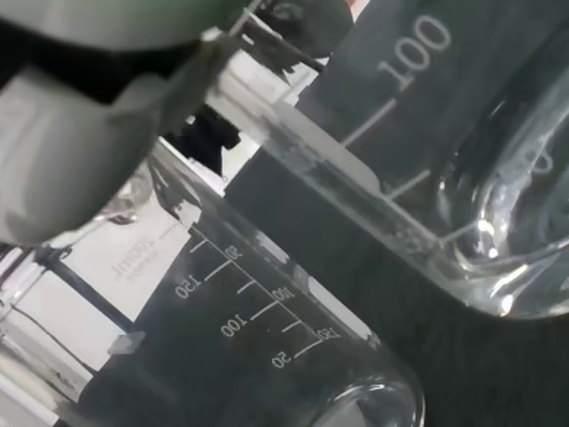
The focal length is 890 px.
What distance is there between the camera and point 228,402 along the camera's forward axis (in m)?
0.23

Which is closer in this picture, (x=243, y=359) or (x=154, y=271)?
(x=154, y=271)

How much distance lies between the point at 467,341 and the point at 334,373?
3.8 cm

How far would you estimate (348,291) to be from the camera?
303mm

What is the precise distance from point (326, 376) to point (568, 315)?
70mm

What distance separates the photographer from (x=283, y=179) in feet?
1.60

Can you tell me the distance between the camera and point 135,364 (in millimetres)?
210

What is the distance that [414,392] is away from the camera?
0.22 meters

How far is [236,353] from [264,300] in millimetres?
17

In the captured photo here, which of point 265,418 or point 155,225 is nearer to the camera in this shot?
point 155,225

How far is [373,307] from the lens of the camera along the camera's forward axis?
0.28 m

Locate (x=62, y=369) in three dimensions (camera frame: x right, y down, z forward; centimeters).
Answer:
(-5.0, 3.5, 19.9)

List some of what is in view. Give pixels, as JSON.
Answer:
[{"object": "held beaker", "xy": [515, 133]}]

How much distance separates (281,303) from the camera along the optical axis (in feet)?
0.76

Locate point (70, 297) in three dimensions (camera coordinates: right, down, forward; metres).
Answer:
(-0.046, 0.018, 0.192)

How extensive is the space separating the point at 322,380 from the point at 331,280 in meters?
0.09

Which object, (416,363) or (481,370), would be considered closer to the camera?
(481,370)

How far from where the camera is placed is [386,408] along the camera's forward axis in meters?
0.22
